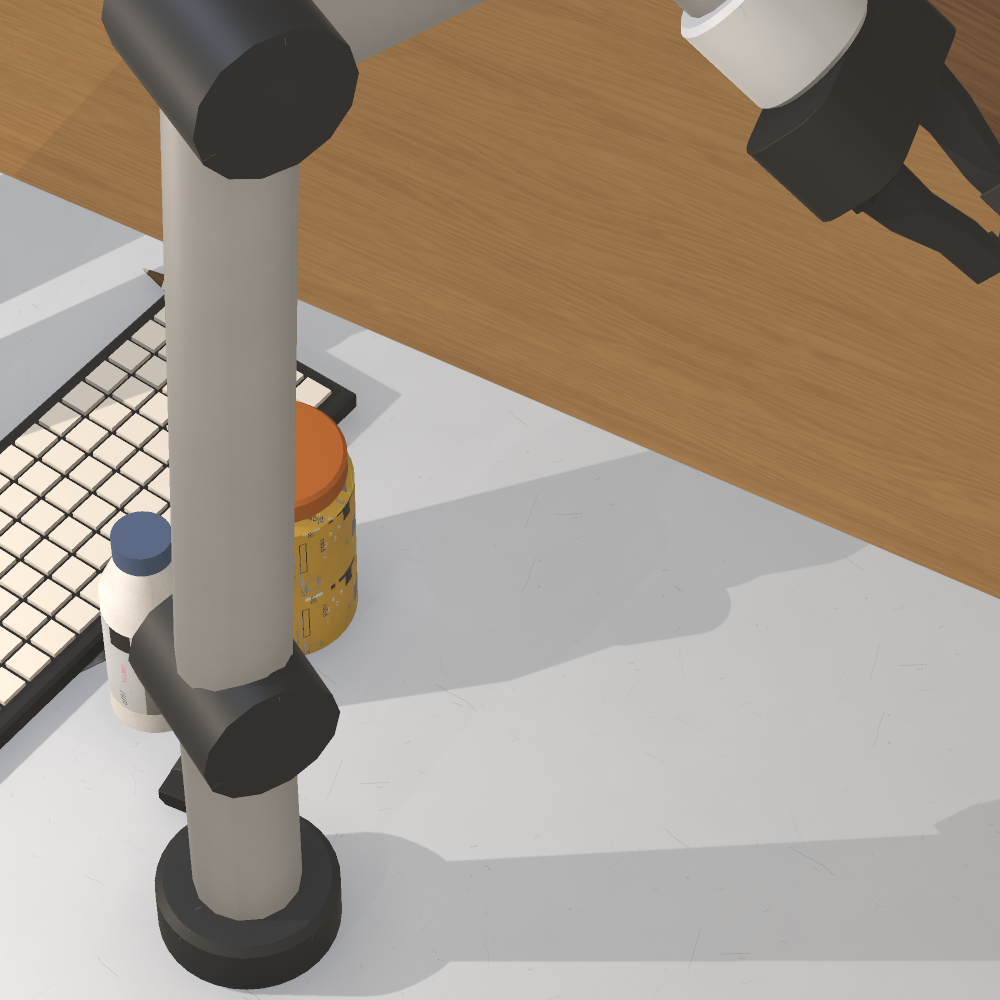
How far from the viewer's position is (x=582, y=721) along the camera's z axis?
1796mm

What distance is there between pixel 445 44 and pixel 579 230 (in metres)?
0.276

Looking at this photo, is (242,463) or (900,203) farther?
(900,203)

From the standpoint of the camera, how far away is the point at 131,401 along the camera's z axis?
1.907 m

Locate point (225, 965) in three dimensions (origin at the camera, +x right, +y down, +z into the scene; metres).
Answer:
(-0.129, 0.219, 1.672)

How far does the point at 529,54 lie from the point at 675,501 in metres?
1.554

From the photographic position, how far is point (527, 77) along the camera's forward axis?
11.036 feet

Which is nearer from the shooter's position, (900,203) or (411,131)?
(900,203)

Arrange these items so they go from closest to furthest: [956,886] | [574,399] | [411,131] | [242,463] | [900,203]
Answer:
[242,463], [900,203], [956,886], [574,399], [411,131]

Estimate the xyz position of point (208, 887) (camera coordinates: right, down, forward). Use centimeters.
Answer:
(-13.6, 18.1, 166.5)

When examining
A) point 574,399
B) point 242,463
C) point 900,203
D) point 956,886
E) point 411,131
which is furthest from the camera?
point 411,131

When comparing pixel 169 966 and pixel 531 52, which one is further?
pixel 531 52

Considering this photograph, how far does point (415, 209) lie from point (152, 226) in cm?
24.0

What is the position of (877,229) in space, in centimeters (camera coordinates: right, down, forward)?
(34.4, -24.6, 324.0)

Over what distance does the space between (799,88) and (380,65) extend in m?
1.814

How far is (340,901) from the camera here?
5.581 feet

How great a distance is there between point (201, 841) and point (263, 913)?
56mm

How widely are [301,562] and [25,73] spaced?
169.6 centimetres

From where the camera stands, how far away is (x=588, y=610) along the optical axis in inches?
72.52

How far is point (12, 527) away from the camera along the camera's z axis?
72.82 inches

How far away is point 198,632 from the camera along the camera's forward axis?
151.6 centimetres

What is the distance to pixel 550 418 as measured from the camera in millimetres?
1927

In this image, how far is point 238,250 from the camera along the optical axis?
1.340m
